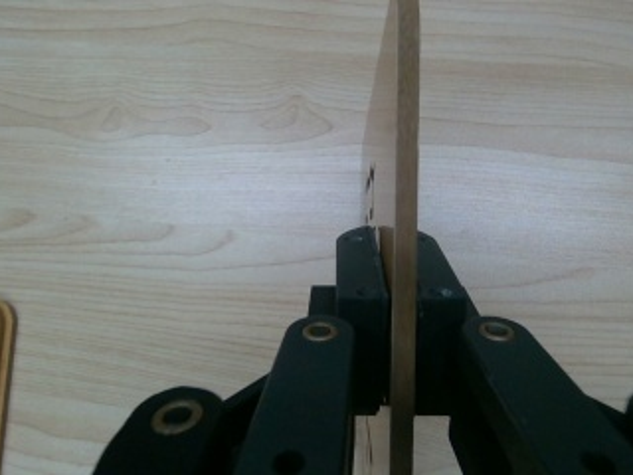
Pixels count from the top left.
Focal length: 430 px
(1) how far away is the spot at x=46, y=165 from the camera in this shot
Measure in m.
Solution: 0.253 meters
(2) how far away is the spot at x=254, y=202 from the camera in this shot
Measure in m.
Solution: 0.228 meters
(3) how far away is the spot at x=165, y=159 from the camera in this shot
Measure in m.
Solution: 0.240 meters
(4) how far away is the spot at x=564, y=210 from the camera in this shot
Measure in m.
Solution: 0.200 meters
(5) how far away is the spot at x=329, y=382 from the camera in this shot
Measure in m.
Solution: 0.063 meters
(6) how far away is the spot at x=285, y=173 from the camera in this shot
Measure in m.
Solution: 0.227 meters
